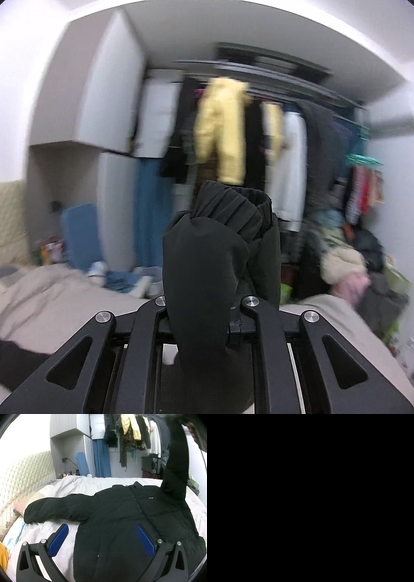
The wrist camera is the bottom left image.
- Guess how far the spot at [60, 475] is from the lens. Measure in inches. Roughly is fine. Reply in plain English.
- Its depth is about 47 inches.
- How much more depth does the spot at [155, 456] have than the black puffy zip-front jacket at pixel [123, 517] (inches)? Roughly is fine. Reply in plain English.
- 40 inches, approximately.
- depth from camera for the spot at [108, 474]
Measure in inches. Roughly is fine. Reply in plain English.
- The camera is 84 inches from the spot at [108, 474].
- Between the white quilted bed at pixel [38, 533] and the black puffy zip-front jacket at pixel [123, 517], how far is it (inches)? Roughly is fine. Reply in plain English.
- I get 15 inches.
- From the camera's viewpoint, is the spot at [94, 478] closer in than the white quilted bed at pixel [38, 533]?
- Nope
